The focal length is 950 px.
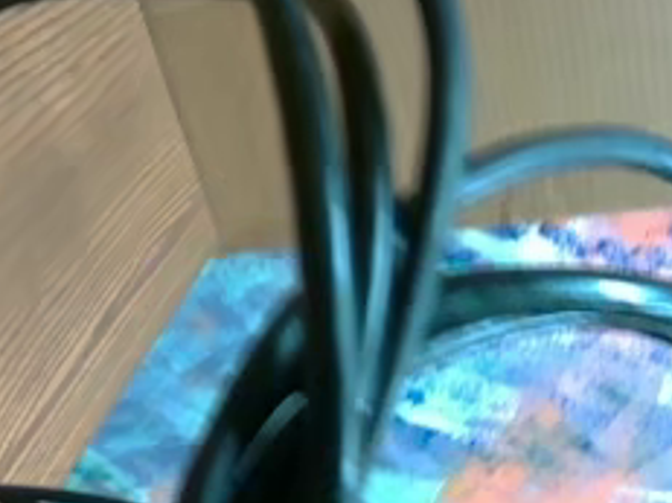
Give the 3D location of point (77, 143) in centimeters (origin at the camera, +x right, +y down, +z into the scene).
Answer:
(-17.5, -7.3, 62.6)

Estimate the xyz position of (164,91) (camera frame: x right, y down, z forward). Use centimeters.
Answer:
(-13.8, -12.8, 75.6)

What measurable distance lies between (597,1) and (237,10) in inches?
9.67

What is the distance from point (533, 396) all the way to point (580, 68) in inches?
11.89

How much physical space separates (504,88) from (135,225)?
279 mm

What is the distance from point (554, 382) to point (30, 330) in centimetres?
47.5

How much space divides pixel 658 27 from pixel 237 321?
1.386 feet

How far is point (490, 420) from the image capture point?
888mm

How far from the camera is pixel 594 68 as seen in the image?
0.69 metres

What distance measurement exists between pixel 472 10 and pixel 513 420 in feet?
1.23

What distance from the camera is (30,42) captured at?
1.925 feet

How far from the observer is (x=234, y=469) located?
109 mm

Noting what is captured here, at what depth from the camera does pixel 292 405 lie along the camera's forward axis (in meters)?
0.11

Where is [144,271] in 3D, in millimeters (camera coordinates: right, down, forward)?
(-143, 15, 694)

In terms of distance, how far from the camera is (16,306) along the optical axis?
54.2 centimetres

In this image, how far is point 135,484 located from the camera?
3.423 feet

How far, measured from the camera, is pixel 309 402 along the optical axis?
0.11 meters

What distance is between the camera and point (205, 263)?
79.7 cm
